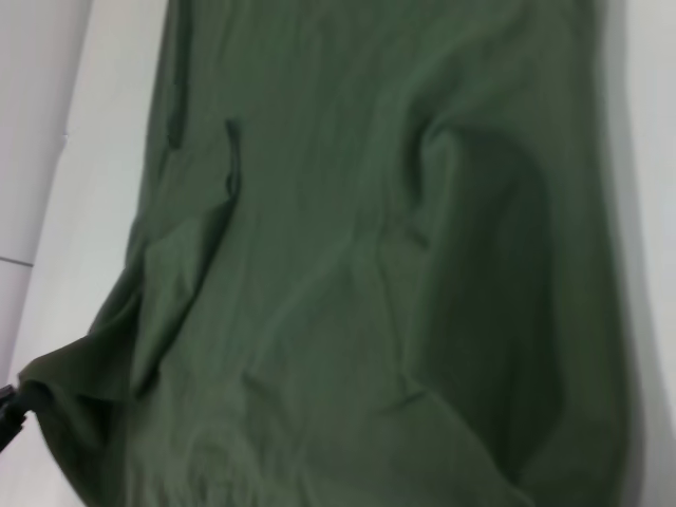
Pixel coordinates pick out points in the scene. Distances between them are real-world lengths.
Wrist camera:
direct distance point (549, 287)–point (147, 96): 0.513 m
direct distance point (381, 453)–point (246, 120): 0.265 m
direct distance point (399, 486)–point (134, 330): 0.309 m
